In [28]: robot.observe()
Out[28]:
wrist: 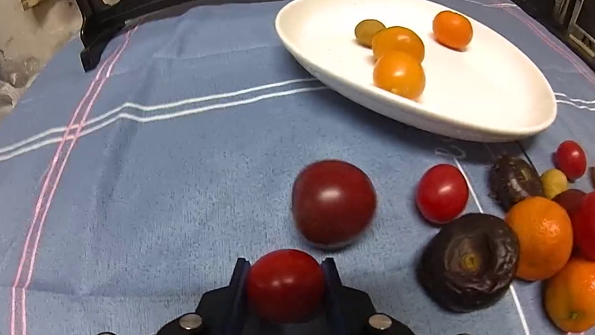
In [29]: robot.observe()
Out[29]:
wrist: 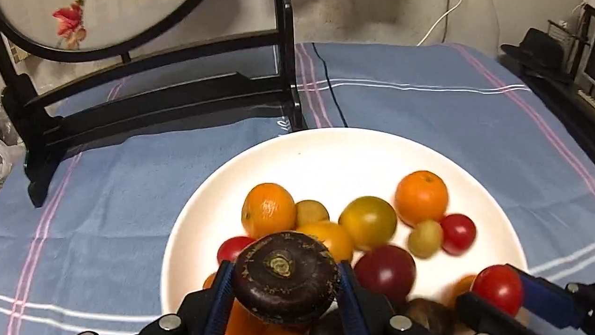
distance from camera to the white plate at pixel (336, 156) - 0.255 metres
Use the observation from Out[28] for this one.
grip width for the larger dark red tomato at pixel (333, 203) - 0.035 metres
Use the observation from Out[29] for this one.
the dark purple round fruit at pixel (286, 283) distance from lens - 0.105 metres
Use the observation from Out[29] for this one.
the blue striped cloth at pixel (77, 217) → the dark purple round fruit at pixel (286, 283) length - 0.259 metres
